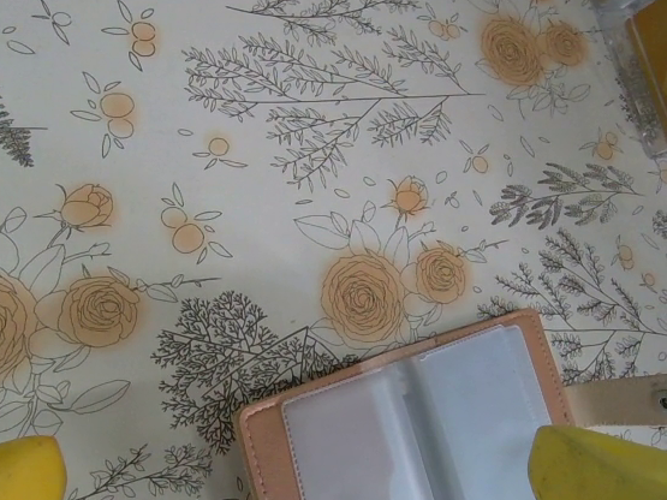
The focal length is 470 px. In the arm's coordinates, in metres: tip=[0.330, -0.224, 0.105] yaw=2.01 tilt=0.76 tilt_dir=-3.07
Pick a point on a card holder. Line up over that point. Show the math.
Card holder: at (415, 463)
Where the gripper would land: (220, 431)
Offset right in the picture ≈ 0.077 m
Offset up in the picture ≈ -0.014 m
Picture right, in the arm's axes = (cos(yaw), sin(yaw)) = (cos(2.01), sin(2.01)) = (-0.425, 0.905)
Picture up, in the arm's axes = (-sin(yaw), cos(yaw)) = (-0.905, -0.425)
Move = offset right × picture right + offset up × picture up = 0.077 × (-0.425, 0.905) + (-0.014) × (-0.905, -0.425) = (-0.020, 0.076) m
New position = tip + move = (0.330, -0.224) + (-0.020, 0.076) = (0.310, -0.148) m
Distance to move = √((-0.020)² + 0.076²) = 0.079 m
Lined up before moving (within 0.02 m)? 0.079 ≥ 0.02, so no
